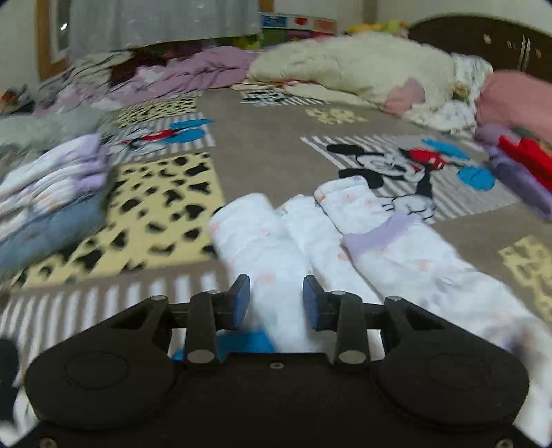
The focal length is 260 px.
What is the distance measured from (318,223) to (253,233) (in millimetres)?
70

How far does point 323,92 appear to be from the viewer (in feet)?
2.502

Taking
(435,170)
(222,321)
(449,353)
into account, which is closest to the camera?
(449,353)

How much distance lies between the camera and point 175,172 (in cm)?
36.9

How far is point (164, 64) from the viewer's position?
115.5 centimetres

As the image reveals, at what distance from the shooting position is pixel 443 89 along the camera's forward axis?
68.0 centimetres

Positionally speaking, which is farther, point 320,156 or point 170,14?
point 170,14

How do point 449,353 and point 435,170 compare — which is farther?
point 435,170

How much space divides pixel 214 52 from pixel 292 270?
1277 millimetres

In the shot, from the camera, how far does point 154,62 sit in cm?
109.1

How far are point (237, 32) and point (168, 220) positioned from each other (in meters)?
1.373

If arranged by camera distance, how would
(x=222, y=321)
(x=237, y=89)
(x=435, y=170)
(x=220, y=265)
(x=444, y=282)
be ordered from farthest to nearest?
(x=237, y=89) > (x=435, y=170) > (x=220, y=265) > (x=444, y=282) > (x=222, y=321)

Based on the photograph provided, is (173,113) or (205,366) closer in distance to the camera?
(205,366)

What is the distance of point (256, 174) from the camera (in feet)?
1.174

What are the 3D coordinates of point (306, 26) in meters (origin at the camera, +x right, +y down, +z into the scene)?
(0.182, -1.234, 1.269)

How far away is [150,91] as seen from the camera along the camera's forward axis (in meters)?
0.876

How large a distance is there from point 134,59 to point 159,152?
1.056 m

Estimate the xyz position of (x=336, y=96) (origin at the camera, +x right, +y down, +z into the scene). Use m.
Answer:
(0.189, -0.402, 0.737)

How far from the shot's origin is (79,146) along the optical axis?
268 millimetres

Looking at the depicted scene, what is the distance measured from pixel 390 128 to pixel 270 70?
1.841ft

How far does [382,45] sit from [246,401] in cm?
103.2

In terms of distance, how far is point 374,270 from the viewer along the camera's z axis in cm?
19.0

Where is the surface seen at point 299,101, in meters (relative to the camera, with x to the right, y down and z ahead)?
(0.070, -0.381, 0.746)
